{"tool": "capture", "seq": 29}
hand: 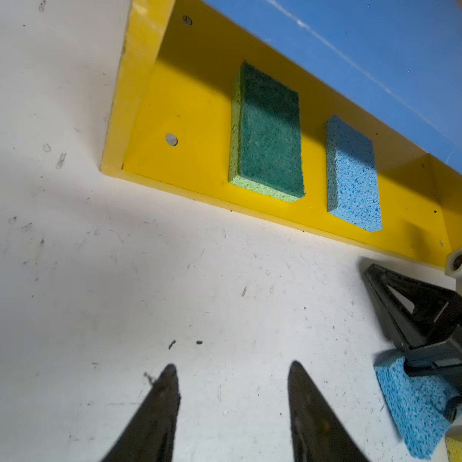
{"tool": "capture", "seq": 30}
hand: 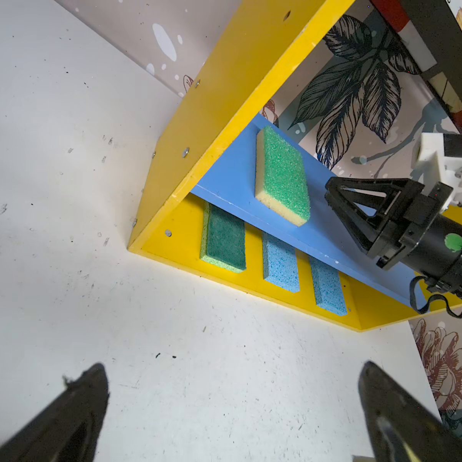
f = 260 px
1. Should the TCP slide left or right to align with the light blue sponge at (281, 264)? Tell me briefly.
I'm going with right.
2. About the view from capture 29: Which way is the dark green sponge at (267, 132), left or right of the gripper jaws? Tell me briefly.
The answer is right.
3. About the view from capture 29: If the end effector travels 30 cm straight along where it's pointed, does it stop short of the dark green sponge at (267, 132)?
no
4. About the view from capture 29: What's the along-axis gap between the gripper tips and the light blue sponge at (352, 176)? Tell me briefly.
Approximately 22.5 cm.
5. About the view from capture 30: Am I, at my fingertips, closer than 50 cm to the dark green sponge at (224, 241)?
yes
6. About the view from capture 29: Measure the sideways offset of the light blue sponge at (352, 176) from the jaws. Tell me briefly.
About 14.1 cm to the right, I think.
